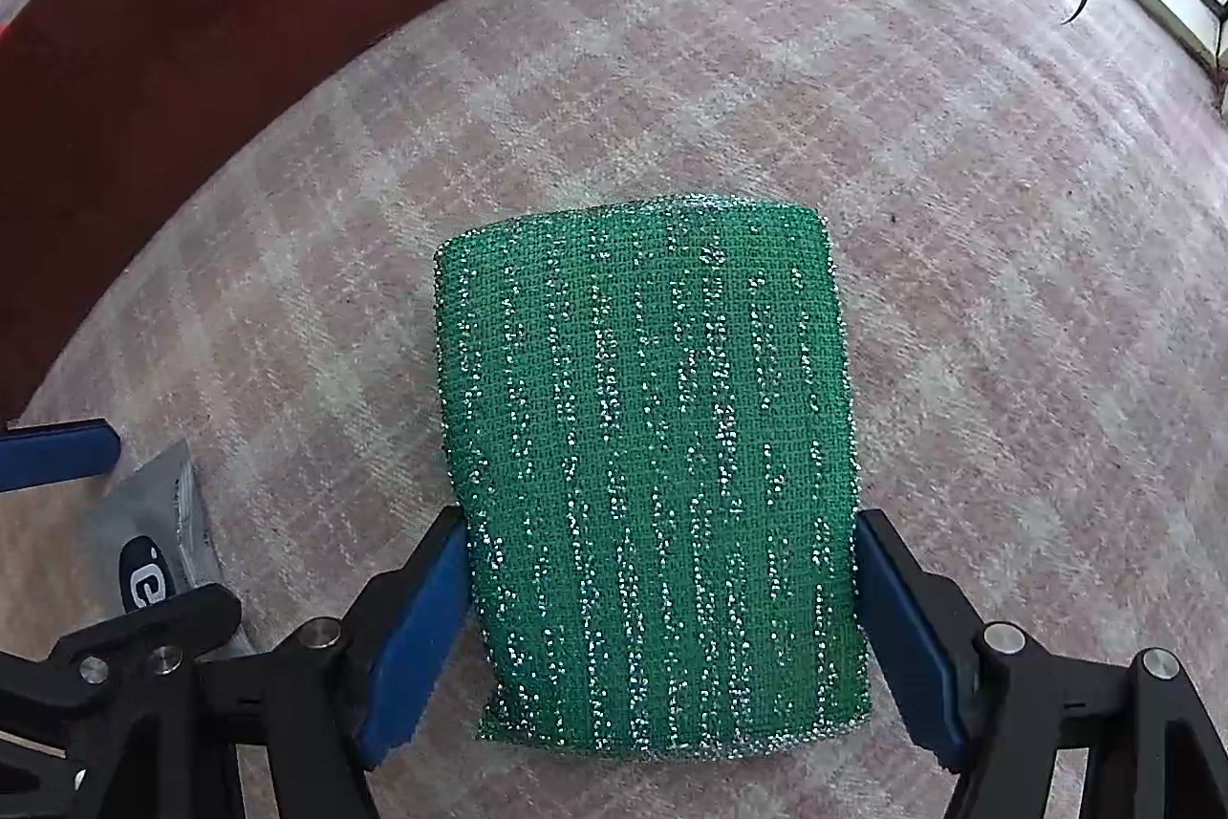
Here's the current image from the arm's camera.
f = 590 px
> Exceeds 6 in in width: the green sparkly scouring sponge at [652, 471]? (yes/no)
No
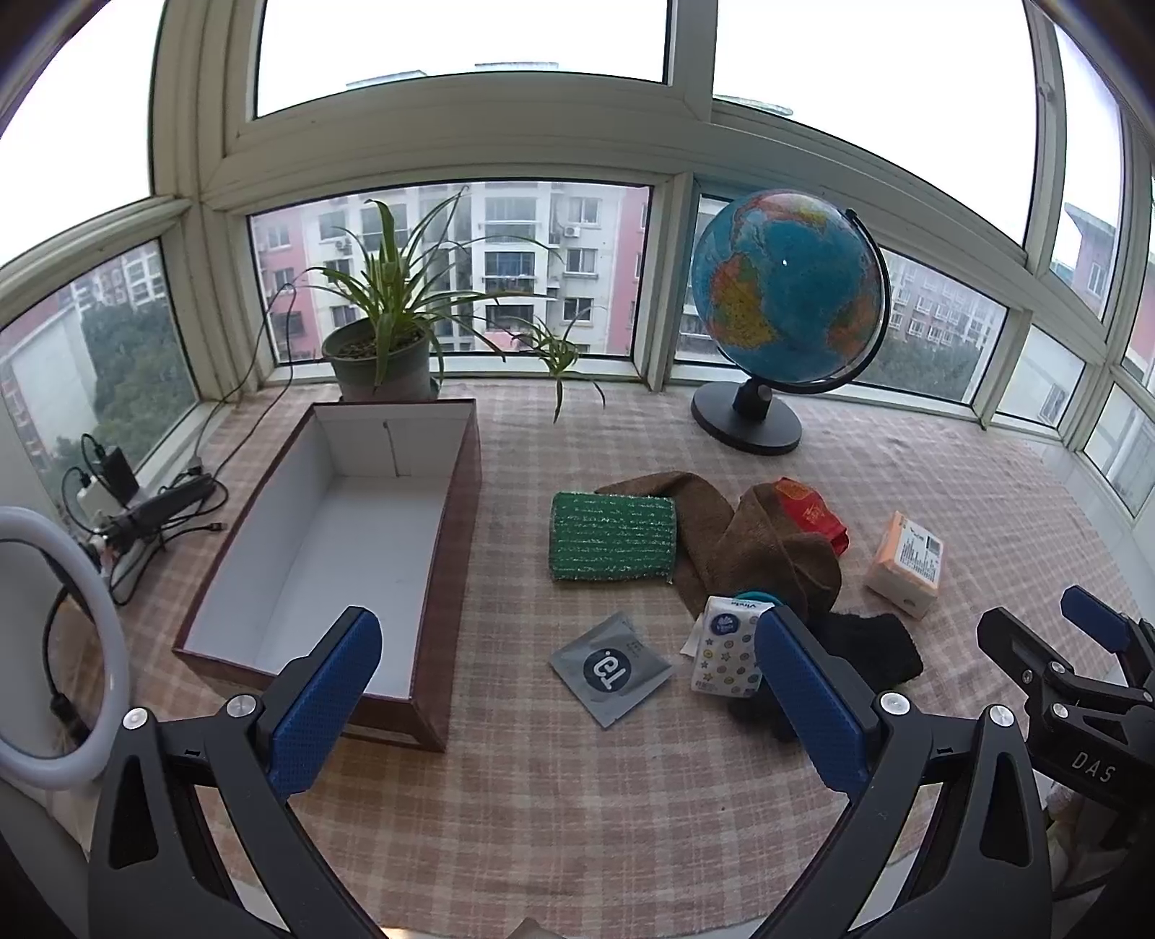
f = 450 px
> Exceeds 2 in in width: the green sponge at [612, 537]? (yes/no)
Yes
